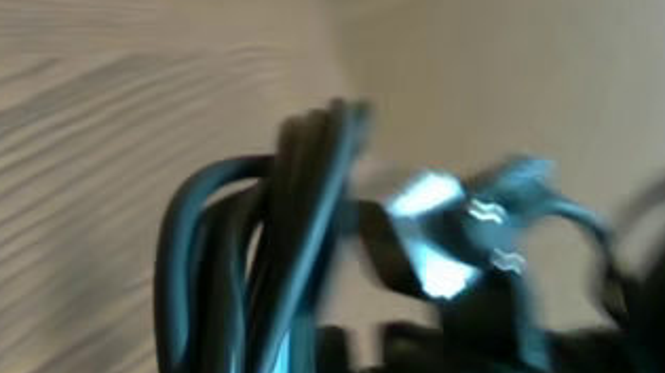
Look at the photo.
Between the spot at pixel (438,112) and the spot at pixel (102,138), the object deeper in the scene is the spot at pixel (438,112).
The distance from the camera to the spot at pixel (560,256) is 98.2 cm.
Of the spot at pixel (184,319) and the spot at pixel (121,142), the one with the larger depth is the spot at pixel (121,142).
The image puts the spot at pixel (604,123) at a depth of 94.3 cm.
